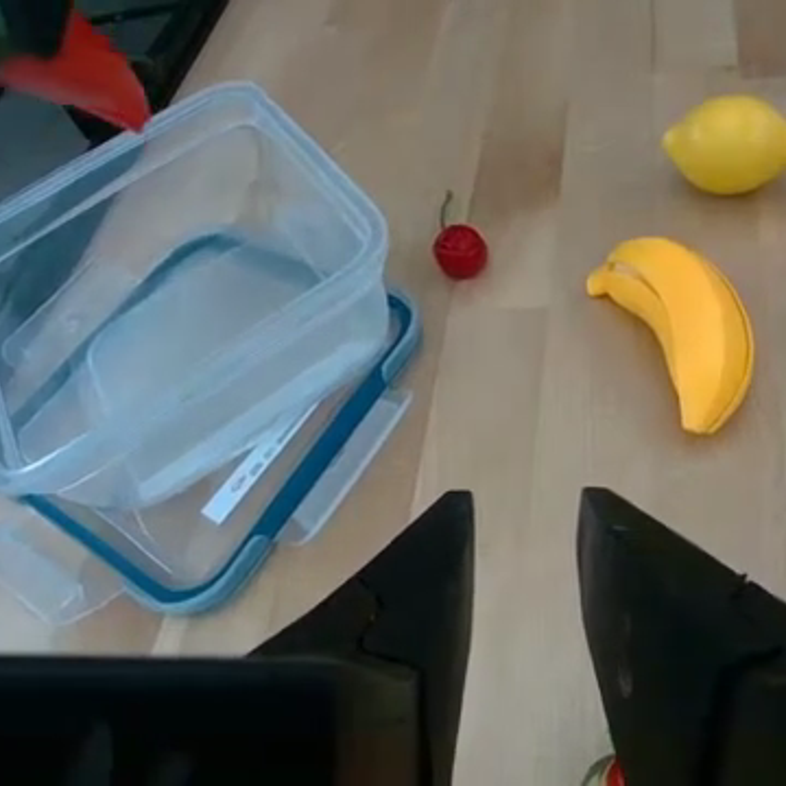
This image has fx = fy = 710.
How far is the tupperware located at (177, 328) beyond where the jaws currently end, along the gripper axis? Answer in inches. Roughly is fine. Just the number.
10
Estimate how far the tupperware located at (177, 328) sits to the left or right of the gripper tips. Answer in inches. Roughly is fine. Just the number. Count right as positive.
-6
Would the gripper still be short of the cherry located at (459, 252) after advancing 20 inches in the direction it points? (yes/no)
no
